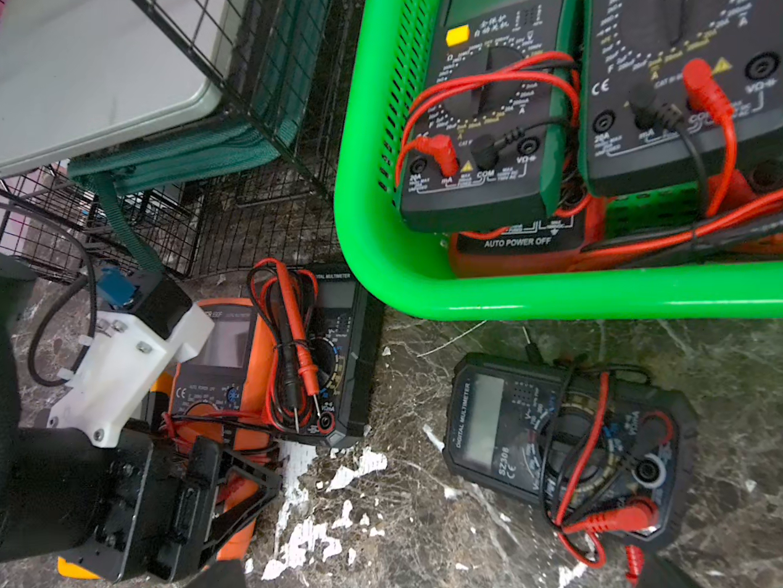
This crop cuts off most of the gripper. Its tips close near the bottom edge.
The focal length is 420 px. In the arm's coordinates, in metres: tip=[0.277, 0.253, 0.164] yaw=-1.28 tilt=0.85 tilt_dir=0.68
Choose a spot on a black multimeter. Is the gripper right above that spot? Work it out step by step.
Black multimeter: pixel (562, 451)
Spot straight below the gripper: (549, 530)
Error right in the picture ≈ 0.016 m
Error up in the picture ≈ 0.035 m
Picture right, in the arm's axes = (cos(yaw), sin(yaw)) = (cos(-1.28), sin(-1.28)) = (0.287, -0.958)
Picture up, in the arm's axes = (-sin(yaw), cos(yaw)) = (0.958, 0.287)
Move = error right * picture right + error up * picture up = 0.016 * (0.287, -0.958) + 0.035 * (0.958, 0.287) = (0.038, -0.005) m
Target = tip + move = (0.277, 0.253) + (0.038, -0.005) = (0.315, 0.248) m
Distance to move = sqrt(0.038^2 + (-0.005)^2) = 0.038 m
Lined up (within 0.02 m)? 0.038 >= 0.02, so no
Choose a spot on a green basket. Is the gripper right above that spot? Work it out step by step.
Green basket: pixel (684, 294)
Spot straight below the gripper: (549, 530)
Error right in the picture ≈ 0.066 m
Error up in the picture ≈ 0.078 m
Picture right, in the arm's axes = (cos(yaw), sin(yaw)) = (cos(-1.28), sin(-1.28)) = (0.287, -0.958)
Picture up, in the arm's axes = (-sin(yaw), cos(yaw)) = (0.958, 0.287)
Move = error right * picture right + error up * picture up = 0.066 * (0.287, -0.958) + 0.078 * (0.958, 0.287) = (0.094, -0.041) m
Target = tip + move = (0.277, 0.253) + (0.094, -0.041) = (0.371, 0.212) m
Distance to move = sqrt(0.094^2 + (-0.041)^2) = 0.103 m
Lined up (within 0.02 m)? 0.103 >= 0.02, so no
